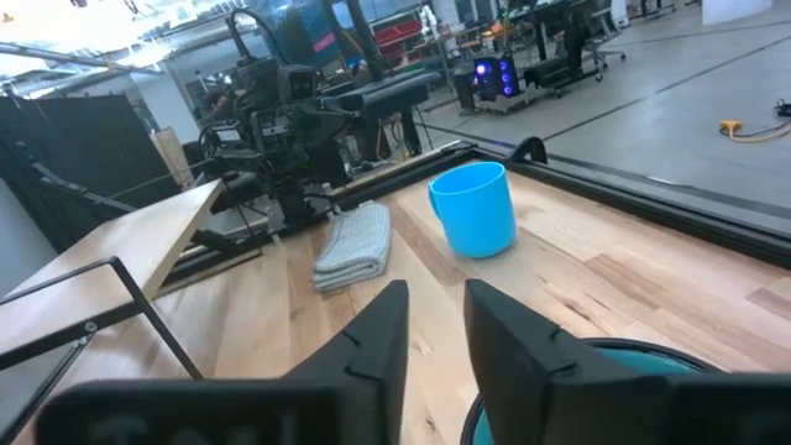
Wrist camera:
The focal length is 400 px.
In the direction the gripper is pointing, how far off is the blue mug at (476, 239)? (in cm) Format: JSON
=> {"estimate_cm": 31.8}
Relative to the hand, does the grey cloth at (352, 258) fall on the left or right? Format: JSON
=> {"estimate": "left"}
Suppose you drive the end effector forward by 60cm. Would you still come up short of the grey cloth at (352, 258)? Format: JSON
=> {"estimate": false}
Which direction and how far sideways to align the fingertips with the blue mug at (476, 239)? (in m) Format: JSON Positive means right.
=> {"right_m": 0.077}
